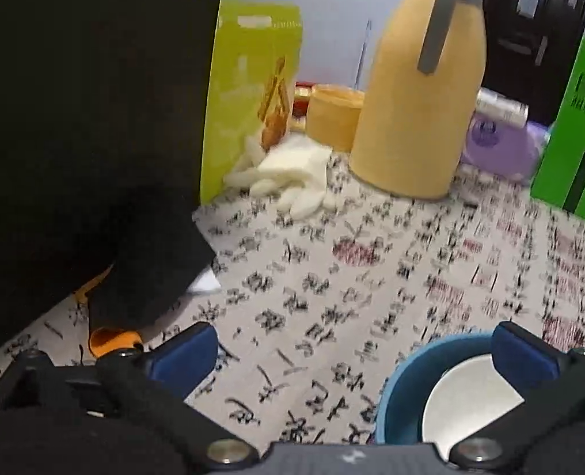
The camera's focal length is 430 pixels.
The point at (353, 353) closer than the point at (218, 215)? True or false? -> True
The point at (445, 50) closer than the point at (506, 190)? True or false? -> True
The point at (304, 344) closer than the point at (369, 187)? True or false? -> True
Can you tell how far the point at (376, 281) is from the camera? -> About 37.1 cm
